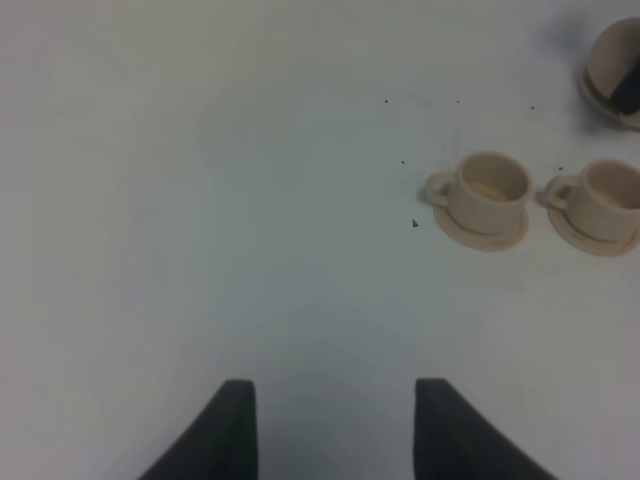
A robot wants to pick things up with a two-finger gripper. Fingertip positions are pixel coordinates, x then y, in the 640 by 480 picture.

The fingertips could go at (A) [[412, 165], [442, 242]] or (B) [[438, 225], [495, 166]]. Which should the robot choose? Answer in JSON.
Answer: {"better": "B", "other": "slips"}

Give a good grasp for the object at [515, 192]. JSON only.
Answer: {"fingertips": [[448, 169], [484, 246]]}

